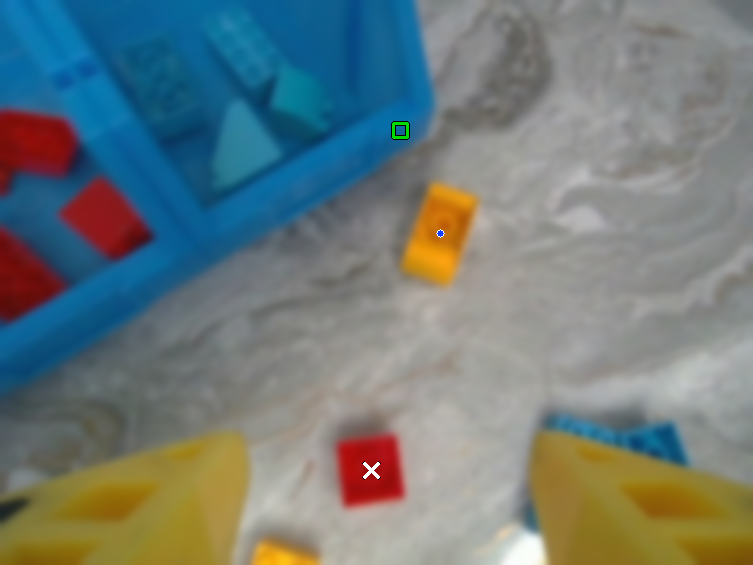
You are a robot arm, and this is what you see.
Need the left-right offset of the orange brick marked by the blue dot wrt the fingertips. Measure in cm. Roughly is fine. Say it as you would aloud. Right: three centimetres
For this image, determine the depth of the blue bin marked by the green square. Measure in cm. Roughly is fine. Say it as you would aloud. Twenty-six centimetres
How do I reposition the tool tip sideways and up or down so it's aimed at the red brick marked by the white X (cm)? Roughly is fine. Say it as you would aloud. Left: one centimetre, then down: twelve centimetres
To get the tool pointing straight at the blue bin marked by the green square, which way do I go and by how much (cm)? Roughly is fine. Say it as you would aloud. Right: one centimetre, then up: four centimetres
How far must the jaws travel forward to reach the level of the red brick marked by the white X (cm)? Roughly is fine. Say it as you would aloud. Ten centimetres
